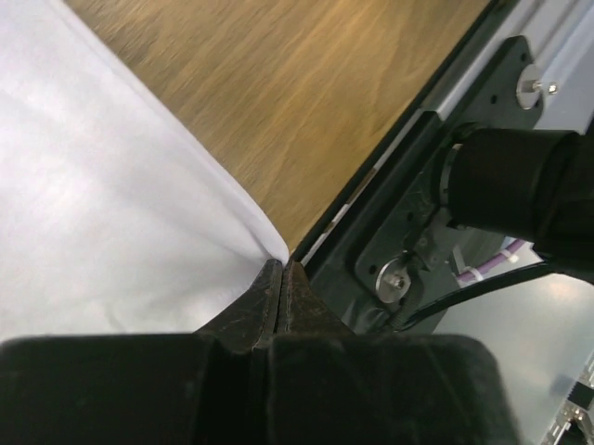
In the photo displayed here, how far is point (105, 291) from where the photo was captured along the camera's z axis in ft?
0.466

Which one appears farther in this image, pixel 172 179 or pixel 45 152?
pixel 172 179

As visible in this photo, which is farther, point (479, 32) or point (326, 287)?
point (479, 32)

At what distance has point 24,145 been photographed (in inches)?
4.62

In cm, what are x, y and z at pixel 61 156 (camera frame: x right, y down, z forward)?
(-8.2, -2.5, 12.4)

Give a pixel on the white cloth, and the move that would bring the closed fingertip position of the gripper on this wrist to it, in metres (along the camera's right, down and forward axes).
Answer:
(103, 213), offset (-0.067, -0.021, -0.015)

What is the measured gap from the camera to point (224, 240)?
0.163 m

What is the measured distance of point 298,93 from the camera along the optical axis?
16.8 cm

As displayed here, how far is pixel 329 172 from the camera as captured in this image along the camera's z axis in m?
0.189

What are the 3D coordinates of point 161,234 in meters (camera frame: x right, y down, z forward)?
(-0.056, 0.003, 0.147)

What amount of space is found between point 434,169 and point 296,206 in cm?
9.5

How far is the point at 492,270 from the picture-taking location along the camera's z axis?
300mm

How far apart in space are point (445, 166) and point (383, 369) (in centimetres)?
20.7

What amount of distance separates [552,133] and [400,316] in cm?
13.4

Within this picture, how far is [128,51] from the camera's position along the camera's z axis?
127 millimetres

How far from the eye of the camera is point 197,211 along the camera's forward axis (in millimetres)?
153

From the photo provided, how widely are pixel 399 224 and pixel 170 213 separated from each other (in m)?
0.133

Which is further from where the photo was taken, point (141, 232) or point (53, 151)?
point (141, 232)
